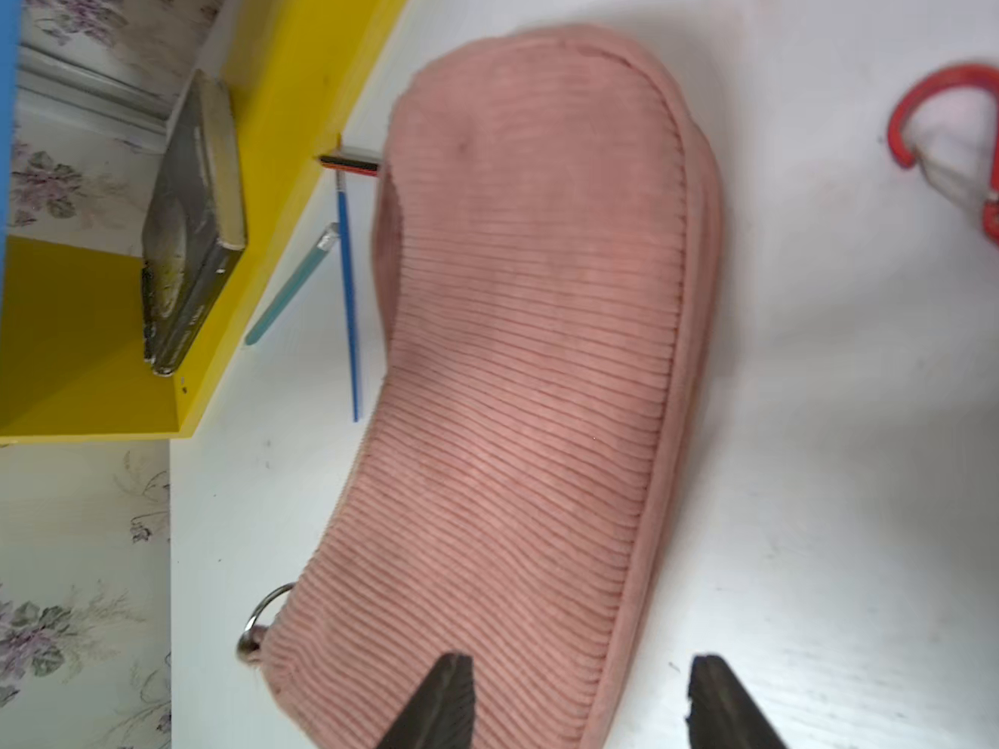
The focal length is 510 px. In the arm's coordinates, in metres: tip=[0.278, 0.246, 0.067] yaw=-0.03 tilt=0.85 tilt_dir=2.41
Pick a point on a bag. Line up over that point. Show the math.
Bag: at (529, 373)
Where the gripper would land: (720, 593)
Gap right in the picture ≈ -0.049 m
Gap up in the picture ≈ 0.059 m
Picture right, in the arm's axes = (cos(yaw), sin(yaw)) = (cos(-0.03), sin(-0.03)) = (1.000, -0.030)
Picture up, in the arm's axes = (-sin(yaw), cos(yaw)) = (0.030, 1.000)
Move = gap right × picture right + gap up × picture up = -0.049 × (1.000, -0.030) + 0.059 × (0.030, 1.000) = (-0.047, 0.060) m
Target = tip + move = (0.278, 0.246) + (-0.047, 0.060) = (0.231, 0.306) m
Length of the move = √((-0.047)² + 0.060²) = 0.076 m
Lined up to begin with (within 0.02 m)? 0.076 ≥ 0.02, so no
